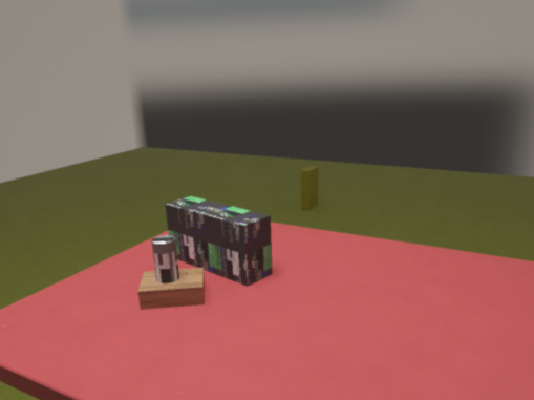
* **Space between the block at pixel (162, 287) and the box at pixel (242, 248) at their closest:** 0.036 m
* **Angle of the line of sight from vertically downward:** 74°
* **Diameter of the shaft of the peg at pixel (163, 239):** 0.035 m
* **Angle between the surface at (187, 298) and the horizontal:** 90°
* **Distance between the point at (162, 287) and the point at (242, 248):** 0.137 m
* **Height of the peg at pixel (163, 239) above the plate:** 0.064 m
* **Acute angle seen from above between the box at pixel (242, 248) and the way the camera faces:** 47°
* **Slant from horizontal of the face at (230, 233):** 90°
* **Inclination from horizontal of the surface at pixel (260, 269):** 90°
